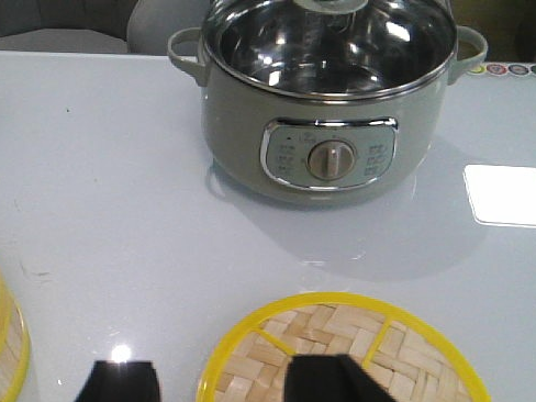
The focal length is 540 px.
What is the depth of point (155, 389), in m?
0.097
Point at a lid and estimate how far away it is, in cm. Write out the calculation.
Pixel: (383, 48)
Edge pixels: (207, 49), (455, 49)
Size in the image = 455 - 207 = 248 px
Real size ~ 22.1 cm
Distance from the camera = focal length * real size / size in the image = 540 * 22.1 / 248 = 48.1 cm
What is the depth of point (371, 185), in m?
0.517
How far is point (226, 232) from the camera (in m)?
0.547
